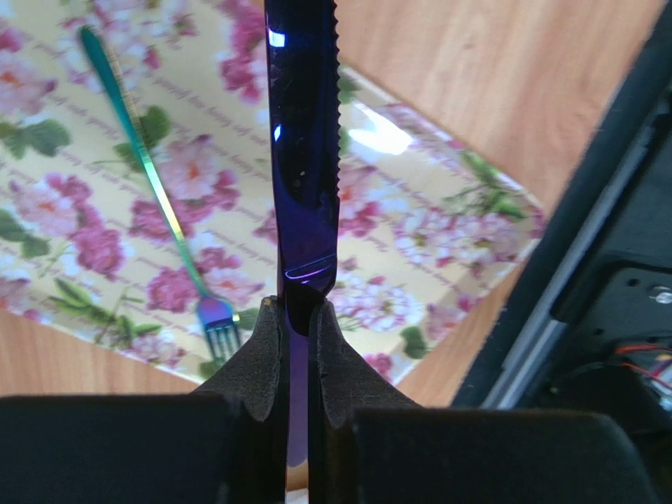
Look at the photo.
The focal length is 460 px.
> Estimate how far from the lens the purple knife near (304, 158) is. I need it in centimeters.
Approximately 11.2 cm.
> What depth does the camera see the green fork near (152, 183) at (centimeters)?
Approximately 23.2 cm.
> Tell me how far into the scene pixel (66, 327) sits, measured from the camera. I need it in centimeters.
Approximately 26.4 cm.
> Pixel (470, 47) — depth (centimeters)?
Approximately 21.8 cm.
> How far is pixel (397, 336) from where the picture was taken (centimeters)?
Approximately 30.6 cm.
